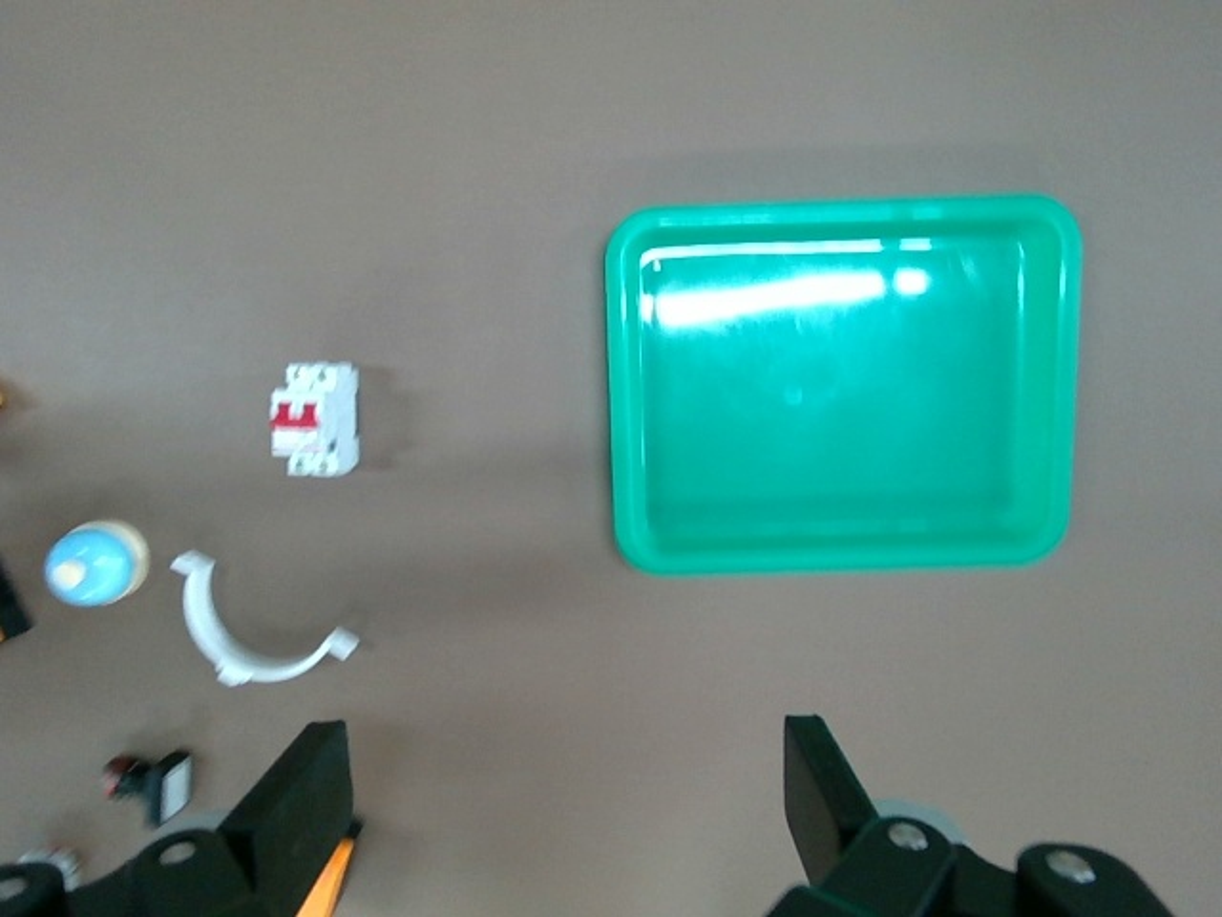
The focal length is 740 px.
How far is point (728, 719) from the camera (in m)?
0.589
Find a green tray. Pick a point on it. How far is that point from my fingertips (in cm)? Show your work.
Where the fingertips would meet: at (566, 730), depth: about 16.4 cm
Green tray: at (842, 373), depth: about 55.0 cm
Forward = object depth - fingertip depth = 55.0 - 16.4 = 38.6 cm
Right of the fingertips: about 18.0 cm
Down from the fingertips: about -12.5 cm
Distance = sqrt(forward^2 + right^2 + down^2) = sqrt(38.6^2 + 18.0^2 + (-12.5)^2) = 44.4 cm
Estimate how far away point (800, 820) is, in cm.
13.5
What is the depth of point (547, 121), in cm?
53.2
